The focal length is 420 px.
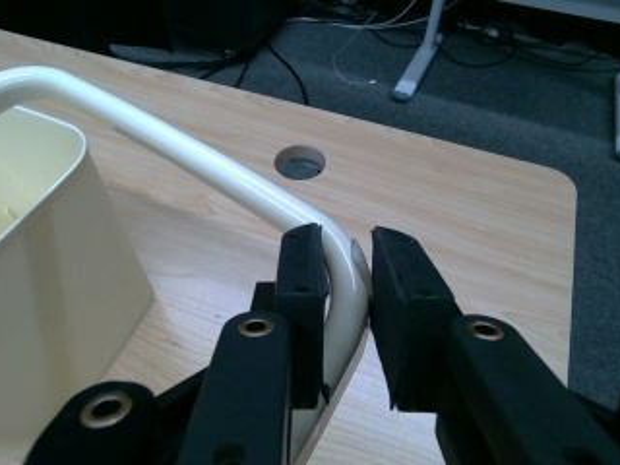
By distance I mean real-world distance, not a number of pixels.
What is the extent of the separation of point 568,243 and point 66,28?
1.60 m

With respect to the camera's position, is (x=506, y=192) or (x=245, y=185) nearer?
(x=245, y=185)

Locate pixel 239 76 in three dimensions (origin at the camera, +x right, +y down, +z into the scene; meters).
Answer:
(-0.271, -0.597, 1.609)

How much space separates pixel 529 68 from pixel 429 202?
160.7cm

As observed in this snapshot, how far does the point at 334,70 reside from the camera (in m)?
1.63

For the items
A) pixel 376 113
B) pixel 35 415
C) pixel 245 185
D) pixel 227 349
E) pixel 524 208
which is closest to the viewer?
pixel 227 349

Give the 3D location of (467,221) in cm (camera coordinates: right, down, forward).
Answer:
(13.6, -0.9, 36.4)

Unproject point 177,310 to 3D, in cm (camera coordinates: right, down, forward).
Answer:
(-9.9, 5.8, 31.3)

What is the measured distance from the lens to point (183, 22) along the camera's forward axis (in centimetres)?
154.1

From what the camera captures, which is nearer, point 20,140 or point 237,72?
point 20,140

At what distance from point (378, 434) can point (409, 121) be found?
4.349ft

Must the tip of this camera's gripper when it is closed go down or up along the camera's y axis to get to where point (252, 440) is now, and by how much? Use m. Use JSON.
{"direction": "down", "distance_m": 0.018}

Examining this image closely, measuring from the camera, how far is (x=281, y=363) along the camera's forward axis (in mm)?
61

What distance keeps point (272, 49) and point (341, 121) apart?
1.45 metres

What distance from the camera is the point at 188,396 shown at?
66 millimetres

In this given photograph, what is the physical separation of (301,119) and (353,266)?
1.246 ft

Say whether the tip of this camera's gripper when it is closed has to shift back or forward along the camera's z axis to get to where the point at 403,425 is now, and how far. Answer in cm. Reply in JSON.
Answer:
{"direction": "forward", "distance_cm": 15.2}

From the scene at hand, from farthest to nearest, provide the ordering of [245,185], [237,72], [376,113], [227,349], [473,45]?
[473,45] > [237,72] > [376,113] > [245,185] > [227,349]

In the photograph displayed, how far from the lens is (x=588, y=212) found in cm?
120.4

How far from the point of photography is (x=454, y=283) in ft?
1.07

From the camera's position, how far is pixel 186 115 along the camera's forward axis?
0.46 meters

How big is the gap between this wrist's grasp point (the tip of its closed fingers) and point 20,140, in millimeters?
241

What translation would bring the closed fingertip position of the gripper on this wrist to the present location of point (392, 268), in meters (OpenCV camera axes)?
(0.008, 0.001, -0.029)

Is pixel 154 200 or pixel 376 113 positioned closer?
pixel 154 200

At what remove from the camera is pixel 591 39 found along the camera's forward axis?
172.2 centimetres

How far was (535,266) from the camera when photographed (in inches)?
13.22

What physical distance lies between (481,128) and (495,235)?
3.953ft
